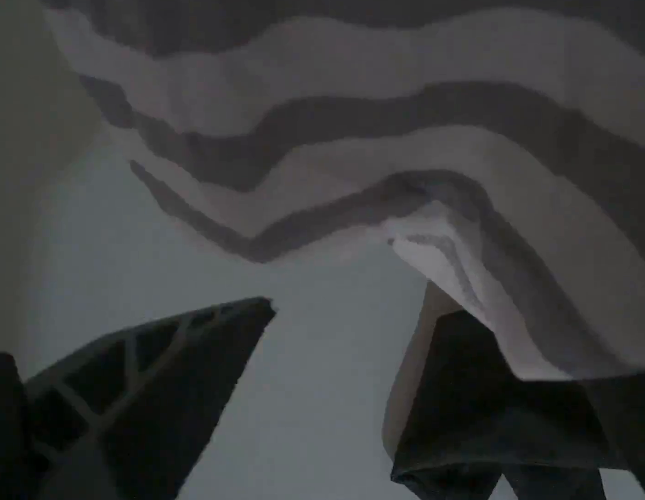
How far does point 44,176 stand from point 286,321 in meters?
0.19

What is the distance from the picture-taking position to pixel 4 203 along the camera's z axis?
0.29 metres

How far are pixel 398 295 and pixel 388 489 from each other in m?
0.11

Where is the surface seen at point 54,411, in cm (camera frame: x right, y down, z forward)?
(-4.2, 2.6, 7.3)

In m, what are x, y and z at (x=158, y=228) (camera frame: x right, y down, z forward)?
(-0.104, -0.013, 0.298)

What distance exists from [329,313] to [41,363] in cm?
16.8

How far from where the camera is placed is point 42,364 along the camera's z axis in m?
0.27

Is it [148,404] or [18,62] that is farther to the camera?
[18,62]

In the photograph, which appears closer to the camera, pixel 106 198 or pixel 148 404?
pixel 148 404

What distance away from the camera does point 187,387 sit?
9.1 cm

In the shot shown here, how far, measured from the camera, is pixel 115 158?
1.019 ft

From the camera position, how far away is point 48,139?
1.021 ft

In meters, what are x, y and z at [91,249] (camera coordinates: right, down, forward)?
(-0.142, 0.001, 0.290)

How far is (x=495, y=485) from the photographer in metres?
0.25

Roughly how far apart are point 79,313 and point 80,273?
24 mm

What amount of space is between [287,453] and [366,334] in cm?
7.9

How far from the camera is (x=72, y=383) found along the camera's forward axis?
0.08 m

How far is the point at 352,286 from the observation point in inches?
11.56

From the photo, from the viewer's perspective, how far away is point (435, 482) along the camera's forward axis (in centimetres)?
24.4

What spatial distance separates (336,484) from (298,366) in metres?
0.07
